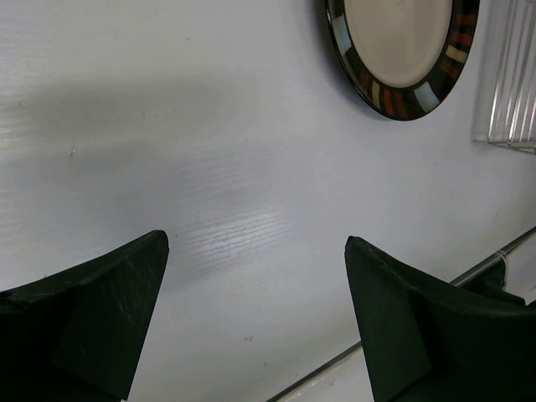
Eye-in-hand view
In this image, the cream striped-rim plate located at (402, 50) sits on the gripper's right.
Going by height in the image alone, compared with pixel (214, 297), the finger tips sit higher.
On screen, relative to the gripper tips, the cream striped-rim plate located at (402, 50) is higher.
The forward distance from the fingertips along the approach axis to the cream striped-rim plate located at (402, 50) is 24 centimetres.
